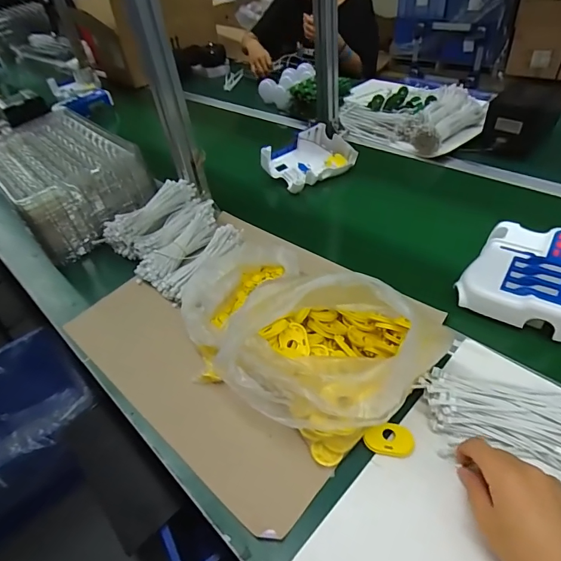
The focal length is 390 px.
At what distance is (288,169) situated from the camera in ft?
2.953

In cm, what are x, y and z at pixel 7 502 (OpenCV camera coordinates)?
(-66.9, 54.2, 93.7)

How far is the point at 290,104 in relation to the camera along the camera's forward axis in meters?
1.195

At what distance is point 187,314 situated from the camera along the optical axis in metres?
0.561

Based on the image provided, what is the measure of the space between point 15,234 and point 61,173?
16.1 centimetres

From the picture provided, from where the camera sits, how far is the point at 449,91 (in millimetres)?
1022

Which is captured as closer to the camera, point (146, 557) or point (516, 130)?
point (516, 130)

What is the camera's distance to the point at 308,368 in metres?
0.449

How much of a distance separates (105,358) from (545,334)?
0.702 metres

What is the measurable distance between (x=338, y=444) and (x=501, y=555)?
0.168 meters

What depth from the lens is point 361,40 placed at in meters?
1.457

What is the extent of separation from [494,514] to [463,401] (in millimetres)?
117

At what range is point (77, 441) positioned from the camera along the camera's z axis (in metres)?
0.994

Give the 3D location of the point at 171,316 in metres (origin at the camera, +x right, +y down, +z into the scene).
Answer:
(-0.218, 0.071, 0.775)

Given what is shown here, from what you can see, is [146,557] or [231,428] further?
[146,557]

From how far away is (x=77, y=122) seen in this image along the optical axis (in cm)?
99.0

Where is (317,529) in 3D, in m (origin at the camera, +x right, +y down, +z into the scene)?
(0.037, 0.254, 0.405)

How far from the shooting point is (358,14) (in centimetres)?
140.9

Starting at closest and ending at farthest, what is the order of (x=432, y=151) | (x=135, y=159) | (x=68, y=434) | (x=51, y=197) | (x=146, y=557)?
(x=51, y=197) < (x=135, y=159) < (x=432, y=151) < (x=68, y=434) < (x=146, y=557)

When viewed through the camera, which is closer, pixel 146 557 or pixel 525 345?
pixel 525 345

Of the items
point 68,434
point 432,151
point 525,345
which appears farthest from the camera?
point 68,434

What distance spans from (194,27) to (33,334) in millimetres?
1387

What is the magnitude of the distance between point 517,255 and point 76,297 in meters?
0.814
